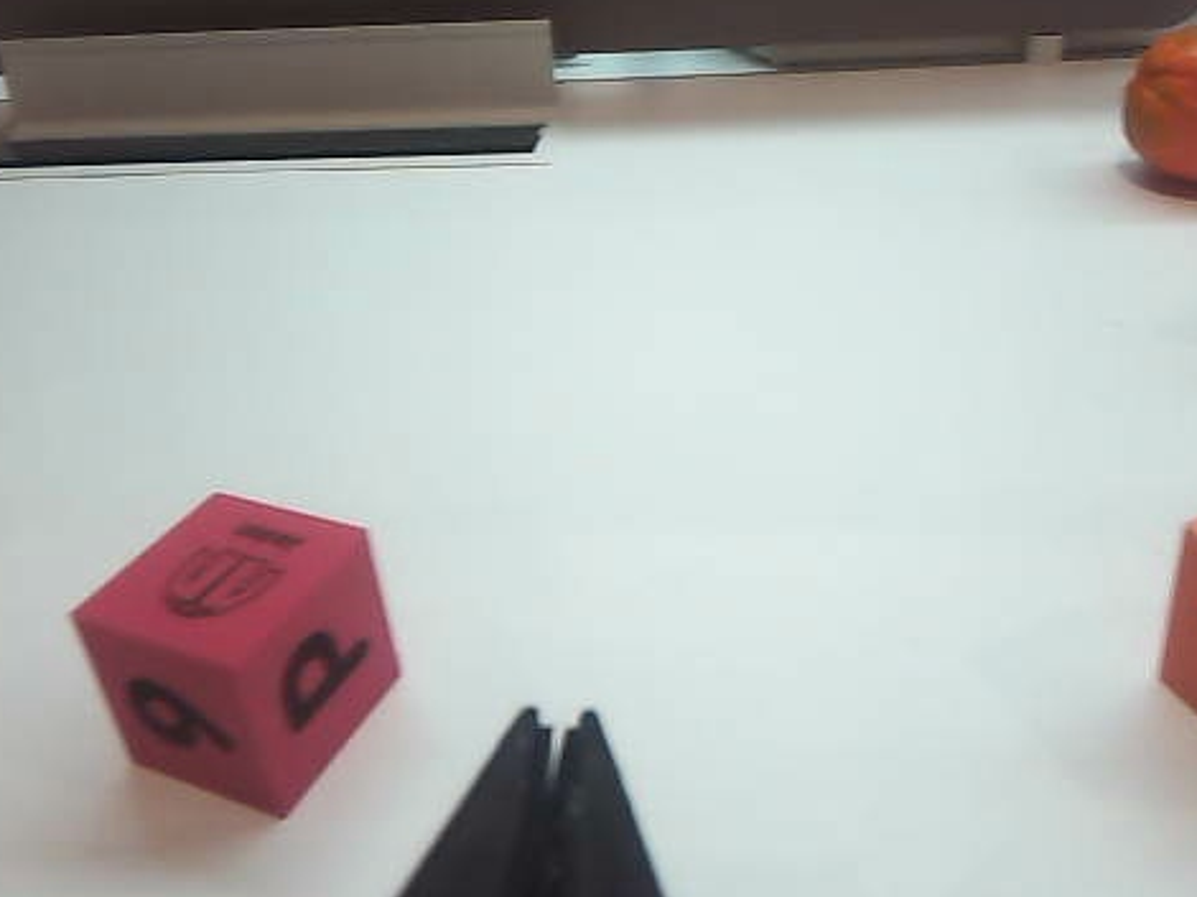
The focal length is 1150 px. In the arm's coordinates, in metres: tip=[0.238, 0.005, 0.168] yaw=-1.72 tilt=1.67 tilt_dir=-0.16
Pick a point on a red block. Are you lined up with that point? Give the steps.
Red block: pixel (243, 648)
Spot straight below the gripper: below the picture
Gap right in the picture ~ -0.094 m
Gap up in the picture ~ 0.130 m
Picture right, in the arm's axes = (cos(yaw), sin(yaw)) = (cos(-1.72), sin(-1.72)) = (-0.149, -0.989)
Picture up, in the arm's axes = (-sin(yaw), cos(yaw)) = (0.989, -0.149)
Move = gap right * picture right + gap up * picture up = -0.094 * (-0.149, -0.989) + 0.130 * (0.989, -0.149) = (0.143, 0.074) m
Goal = tip + move = (0.238, 0.005) + (0.143, 0.074) = (0.381, 0.079) m
Length of the move = sqrt(0.143**2 + 0.074**2) = 0.161 m
Lined up (within 0.02 m)? 0.161 >= 0.02, so no
